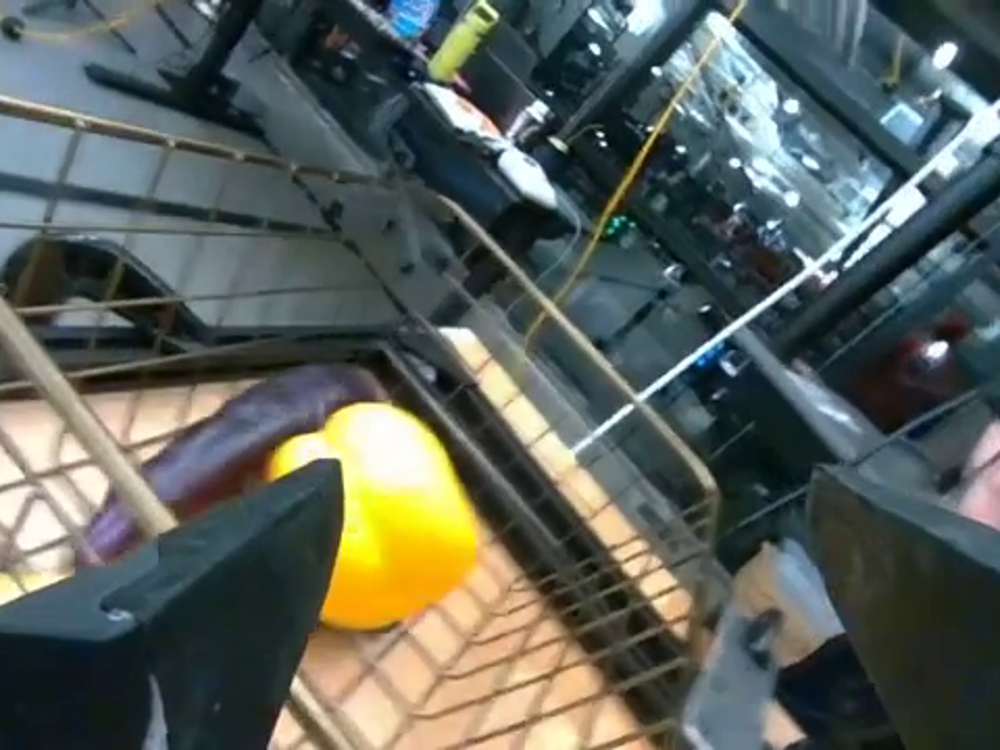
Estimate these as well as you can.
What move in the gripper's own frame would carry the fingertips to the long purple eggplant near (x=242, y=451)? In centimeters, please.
10.5 centimeters left, 5.3 centimeters down, 12.9 centimeters forward
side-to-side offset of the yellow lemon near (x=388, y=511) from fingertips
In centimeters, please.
4.7 centimeters left
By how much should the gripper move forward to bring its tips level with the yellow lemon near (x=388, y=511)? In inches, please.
4.1 inches
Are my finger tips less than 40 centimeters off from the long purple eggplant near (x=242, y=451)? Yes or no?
yes
